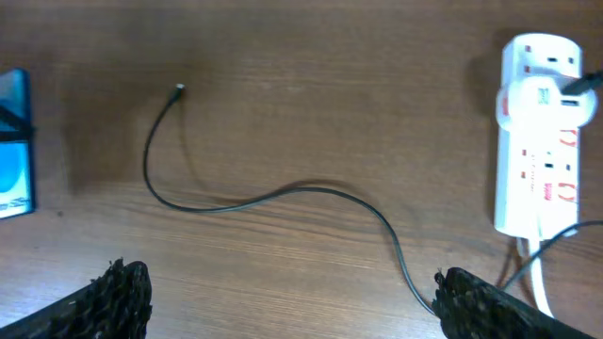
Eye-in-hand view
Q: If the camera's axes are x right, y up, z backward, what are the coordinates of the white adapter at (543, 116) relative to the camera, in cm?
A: (22.1, 4.7, -27.3)
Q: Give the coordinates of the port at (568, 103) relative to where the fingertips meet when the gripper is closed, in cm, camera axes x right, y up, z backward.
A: (23.9, 9.3, -17.3)
